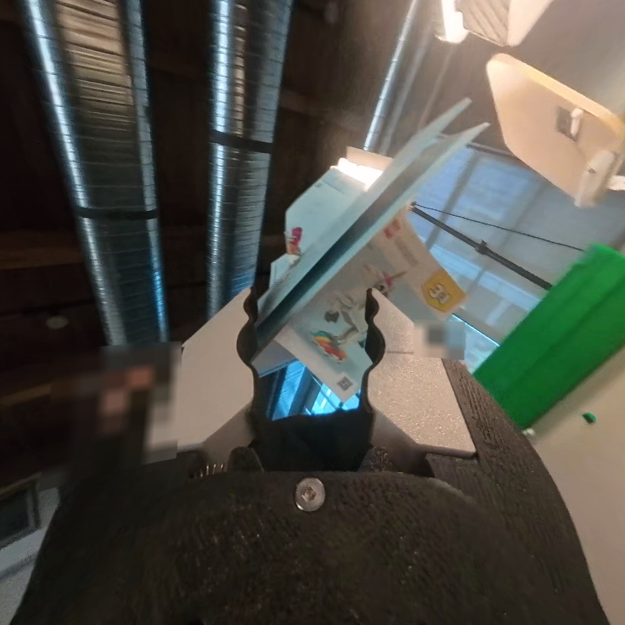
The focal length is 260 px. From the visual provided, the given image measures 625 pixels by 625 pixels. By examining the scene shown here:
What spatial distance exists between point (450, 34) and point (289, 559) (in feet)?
1.929

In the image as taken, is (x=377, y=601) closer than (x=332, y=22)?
Yes

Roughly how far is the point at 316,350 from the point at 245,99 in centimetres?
197.9

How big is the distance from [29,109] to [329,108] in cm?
215.5

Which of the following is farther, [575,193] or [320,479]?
[575,193]

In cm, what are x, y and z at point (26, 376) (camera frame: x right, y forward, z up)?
(-246.8, 226.3, -55.2)

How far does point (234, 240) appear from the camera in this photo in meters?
2.135

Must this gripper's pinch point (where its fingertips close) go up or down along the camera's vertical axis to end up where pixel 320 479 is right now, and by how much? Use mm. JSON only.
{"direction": "down", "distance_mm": 47}

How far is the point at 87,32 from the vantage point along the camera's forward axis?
1161 mm

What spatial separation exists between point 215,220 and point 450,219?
243.1cm

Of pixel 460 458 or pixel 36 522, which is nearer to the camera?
pixel 460 458

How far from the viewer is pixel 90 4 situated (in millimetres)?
1122

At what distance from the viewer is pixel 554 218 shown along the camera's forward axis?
2.249 metres

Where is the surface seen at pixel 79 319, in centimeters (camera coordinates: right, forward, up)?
(-212.0, 238.4, -6.4)

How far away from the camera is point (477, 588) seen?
0.040 m

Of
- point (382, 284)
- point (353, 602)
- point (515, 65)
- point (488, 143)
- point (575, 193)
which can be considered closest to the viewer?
point (353, 602)

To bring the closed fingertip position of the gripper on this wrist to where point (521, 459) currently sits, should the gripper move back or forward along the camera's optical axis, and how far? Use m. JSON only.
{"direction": "back", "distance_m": 0.094}

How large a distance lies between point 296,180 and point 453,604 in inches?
120.41

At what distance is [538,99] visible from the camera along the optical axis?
381 millimetres

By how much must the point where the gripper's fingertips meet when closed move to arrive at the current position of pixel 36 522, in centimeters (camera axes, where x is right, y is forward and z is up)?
(-262.8, 234.2, -201.6)

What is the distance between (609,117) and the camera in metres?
0.314

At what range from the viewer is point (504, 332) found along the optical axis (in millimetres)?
2685

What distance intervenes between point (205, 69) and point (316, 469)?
7.910ft

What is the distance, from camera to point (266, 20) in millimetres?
1416

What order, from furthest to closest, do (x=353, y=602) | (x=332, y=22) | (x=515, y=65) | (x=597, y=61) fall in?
(x=332, y=22), (x=597, y=61), (x=515, y=65), (x=353, y=602)

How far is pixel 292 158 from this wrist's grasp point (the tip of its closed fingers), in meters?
2.856

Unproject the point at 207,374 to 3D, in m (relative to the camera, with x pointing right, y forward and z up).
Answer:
(-0.032, 0.081, -0.019)
